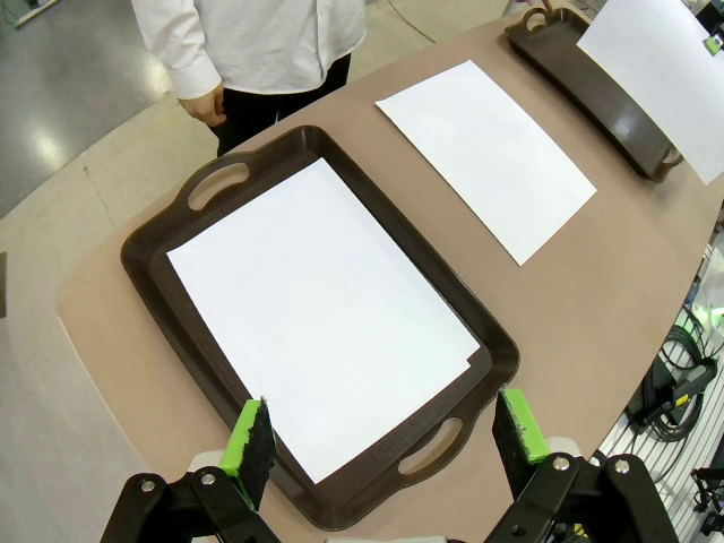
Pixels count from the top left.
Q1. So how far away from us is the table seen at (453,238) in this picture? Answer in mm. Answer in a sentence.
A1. The camera sees the table seen at (453,238) at a depth of 490 mm.

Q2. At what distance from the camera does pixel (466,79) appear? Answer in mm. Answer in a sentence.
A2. Seen from the camera, pixel (466,79) lies at a depth of 575 mm.

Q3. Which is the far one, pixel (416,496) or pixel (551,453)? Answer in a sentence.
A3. Of pixel (416,496) and pixel (551,453), the one farther from the camera is pixel (416,496).

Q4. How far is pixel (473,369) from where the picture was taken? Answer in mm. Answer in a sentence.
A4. Along the camera's viewing axis, pixel (473,369) is 446 mm out.

